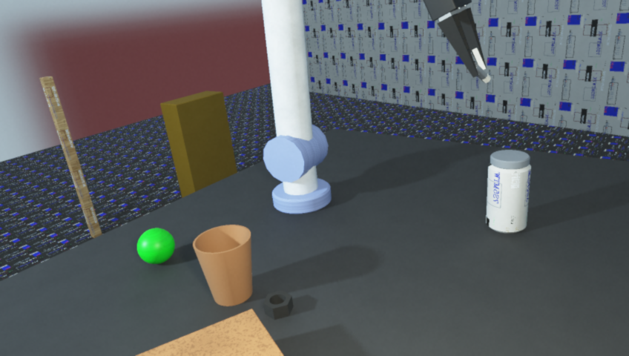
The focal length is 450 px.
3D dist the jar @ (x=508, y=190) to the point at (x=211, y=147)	204 cm.
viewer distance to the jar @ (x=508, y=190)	79 cm.
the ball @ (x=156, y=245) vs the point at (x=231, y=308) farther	The ball @ (x=156, y=245).
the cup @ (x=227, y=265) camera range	67 cm.
